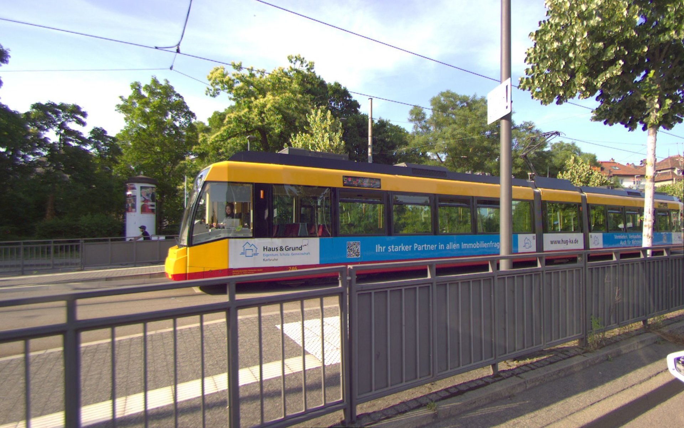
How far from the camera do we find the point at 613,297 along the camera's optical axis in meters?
4.02

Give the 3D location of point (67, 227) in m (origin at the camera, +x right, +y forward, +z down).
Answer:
(-14.54, 18.39, 0.53)

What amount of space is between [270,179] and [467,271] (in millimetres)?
7099

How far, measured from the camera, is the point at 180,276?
7726mm

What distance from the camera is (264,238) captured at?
829 cm

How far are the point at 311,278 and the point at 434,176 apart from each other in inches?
200

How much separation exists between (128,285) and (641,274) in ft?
34.3

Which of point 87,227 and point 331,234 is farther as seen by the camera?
point 87,227

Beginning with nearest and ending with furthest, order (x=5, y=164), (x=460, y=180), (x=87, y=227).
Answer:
(x=460, y=180), (x=87, y=227), (x=5, y=164)

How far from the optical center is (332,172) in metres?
9.25

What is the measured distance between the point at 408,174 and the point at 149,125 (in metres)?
21.0

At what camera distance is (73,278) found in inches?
355

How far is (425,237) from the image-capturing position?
1079 cm

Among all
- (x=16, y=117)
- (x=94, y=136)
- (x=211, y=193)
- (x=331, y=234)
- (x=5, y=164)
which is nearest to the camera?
(x=211, y=193)

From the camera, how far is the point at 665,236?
65.0ft

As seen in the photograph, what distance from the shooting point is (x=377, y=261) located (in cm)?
981

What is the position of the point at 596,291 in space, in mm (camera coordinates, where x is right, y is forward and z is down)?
(2758, 3835, 783)

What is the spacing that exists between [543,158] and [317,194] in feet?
90.7

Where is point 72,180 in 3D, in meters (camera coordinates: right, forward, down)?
(-15.00, 19.35, -1.91)

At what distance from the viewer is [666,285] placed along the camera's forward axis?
4.86 metres

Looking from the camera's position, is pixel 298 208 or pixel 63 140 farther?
pixel 63 140

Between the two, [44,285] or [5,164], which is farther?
[5,164]

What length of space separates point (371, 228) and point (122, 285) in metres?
6.65
